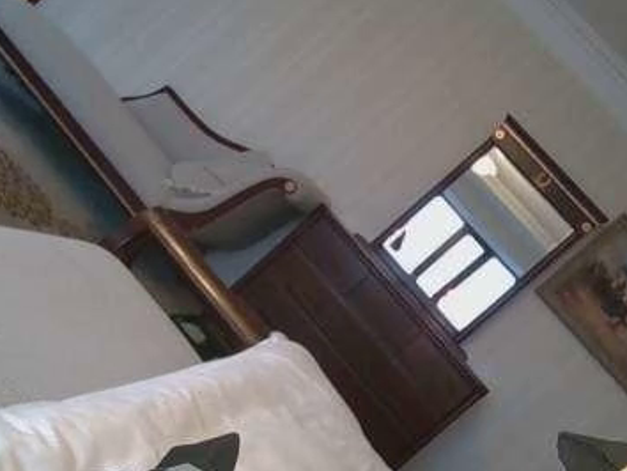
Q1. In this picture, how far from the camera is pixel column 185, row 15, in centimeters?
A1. Roughly 402 cm.

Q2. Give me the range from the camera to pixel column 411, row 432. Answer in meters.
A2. Roughly 3.10 m.

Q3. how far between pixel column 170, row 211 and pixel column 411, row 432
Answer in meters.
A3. Roughly 1.46 m.

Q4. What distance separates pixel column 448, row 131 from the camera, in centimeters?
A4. Roughly 369 cm.

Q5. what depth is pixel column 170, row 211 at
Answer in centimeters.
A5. Roughly 312 cm.

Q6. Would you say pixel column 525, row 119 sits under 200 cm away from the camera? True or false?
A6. False.

